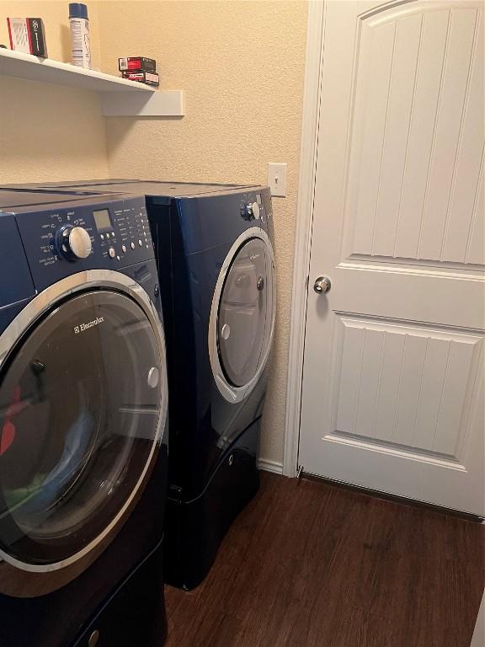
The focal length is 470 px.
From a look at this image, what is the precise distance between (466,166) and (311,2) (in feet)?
2.45

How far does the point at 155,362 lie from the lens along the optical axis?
110 cm

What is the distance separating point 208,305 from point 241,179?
0.76 metres

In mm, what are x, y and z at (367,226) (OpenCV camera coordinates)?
(457, -355, 1728)

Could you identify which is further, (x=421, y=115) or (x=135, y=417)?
(x=421, y=115)

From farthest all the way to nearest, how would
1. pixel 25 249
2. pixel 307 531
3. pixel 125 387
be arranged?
pixel 307 531 → pixel 125 387 → pixel 25 249

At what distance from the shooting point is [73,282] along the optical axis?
0.83 m

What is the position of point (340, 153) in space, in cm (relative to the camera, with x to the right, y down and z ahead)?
(35, -60, 168)

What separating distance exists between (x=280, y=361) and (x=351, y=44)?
1.19 meters

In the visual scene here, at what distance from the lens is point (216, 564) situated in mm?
1687

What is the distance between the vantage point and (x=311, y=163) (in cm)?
172

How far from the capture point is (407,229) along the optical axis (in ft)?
5.52

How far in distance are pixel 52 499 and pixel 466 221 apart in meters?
1.50

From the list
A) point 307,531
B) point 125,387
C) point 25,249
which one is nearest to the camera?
point 25,249

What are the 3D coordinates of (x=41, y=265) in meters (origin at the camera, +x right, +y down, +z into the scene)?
(-0.33, -0.09, 0.77)

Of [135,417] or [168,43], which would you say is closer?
[135,417]

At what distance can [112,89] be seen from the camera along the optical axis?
6.12 ft

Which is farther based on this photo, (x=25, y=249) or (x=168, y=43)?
(x=168, y=43)

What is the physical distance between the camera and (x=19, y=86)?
5.14ft

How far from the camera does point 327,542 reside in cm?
179

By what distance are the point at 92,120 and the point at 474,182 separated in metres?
1.47

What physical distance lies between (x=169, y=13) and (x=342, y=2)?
0.64 metres

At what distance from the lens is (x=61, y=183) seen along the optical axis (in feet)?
5.39
